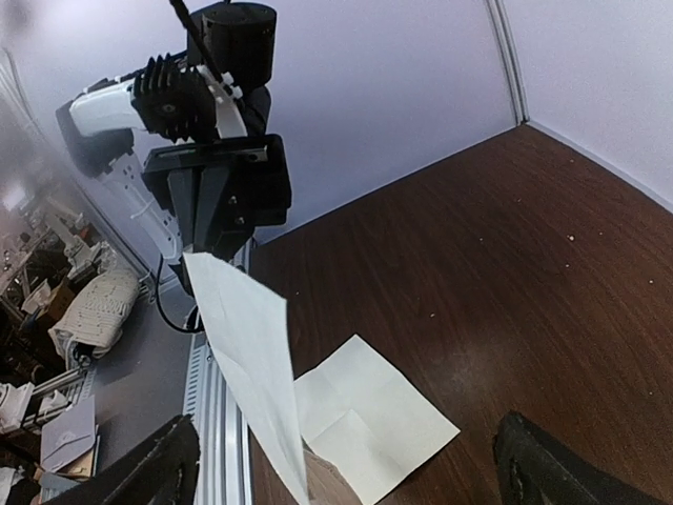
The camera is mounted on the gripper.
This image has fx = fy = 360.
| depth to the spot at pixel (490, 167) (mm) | 647 |
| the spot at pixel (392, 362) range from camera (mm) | 433 |
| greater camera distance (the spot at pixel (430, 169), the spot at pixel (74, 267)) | spot at pixel (74, 267) |
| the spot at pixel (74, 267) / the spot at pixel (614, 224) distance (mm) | 1684 |
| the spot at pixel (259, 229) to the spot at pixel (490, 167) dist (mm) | 517 |
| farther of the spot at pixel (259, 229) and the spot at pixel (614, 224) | spot at pixel (259, 229) |
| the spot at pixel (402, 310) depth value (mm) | 489 |
